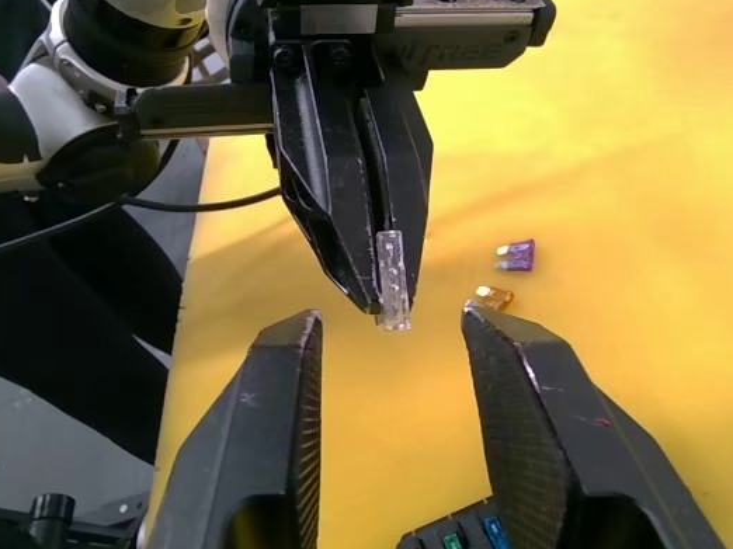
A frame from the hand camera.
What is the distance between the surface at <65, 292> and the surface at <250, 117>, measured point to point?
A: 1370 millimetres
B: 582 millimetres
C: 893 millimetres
B: 582 millimetres
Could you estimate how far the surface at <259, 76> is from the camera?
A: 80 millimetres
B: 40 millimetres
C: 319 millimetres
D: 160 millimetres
D: 160 millimetres
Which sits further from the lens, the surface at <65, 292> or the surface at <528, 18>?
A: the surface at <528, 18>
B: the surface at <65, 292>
B: the surface at <65, 292>
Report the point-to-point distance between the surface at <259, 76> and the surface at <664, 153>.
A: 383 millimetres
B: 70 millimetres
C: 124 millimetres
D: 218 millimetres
D: 218 millimetres
